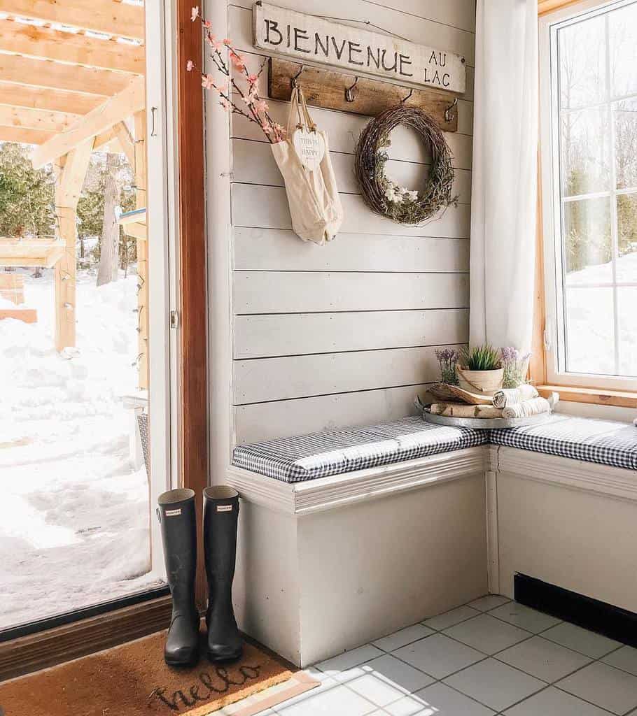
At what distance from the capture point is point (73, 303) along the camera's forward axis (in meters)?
2.69

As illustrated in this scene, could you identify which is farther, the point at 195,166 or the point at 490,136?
the point at 490,136

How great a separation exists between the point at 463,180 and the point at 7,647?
2.35 m

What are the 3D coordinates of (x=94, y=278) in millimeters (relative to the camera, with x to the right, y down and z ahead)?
(-899, -318, 2721)

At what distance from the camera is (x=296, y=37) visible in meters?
2.28

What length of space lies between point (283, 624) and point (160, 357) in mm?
957

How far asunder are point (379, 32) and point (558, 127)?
837mm

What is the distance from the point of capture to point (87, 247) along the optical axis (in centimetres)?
268

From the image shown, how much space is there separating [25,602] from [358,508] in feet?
4.19

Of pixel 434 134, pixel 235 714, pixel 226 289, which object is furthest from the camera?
pixel 434 134

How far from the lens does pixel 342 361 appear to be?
247 cm

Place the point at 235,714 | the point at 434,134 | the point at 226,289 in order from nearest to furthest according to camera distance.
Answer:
the point at 235,714 < the point at 226,289 < the point at 434,134

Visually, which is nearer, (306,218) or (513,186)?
(306,218)

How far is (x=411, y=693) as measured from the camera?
1829 millimetres

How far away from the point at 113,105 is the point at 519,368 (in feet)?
6.81

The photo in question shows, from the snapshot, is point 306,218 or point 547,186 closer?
point 306,218

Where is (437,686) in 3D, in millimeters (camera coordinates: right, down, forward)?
(327, 901, 1860)

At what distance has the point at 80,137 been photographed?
276 cm

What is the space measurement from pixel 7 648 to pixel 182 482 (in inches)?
27.4

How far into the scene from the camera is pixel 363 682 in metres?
1.91

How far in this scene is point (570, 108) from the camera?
273 centimetres

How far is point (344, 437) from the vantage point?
2.32 metres

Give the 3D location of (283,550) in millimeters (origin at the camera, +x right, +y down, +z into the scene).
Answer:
(-104, 579, 2037)
